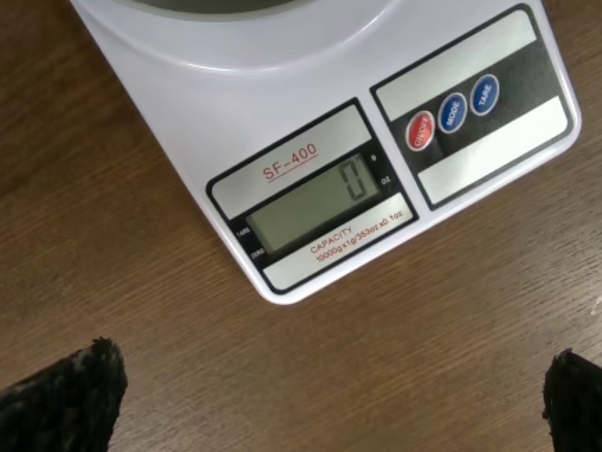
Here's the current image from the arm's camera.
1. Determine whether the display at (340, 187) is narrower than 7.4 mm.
No.
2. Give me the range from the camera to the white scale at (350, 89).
About 17.0 cm.
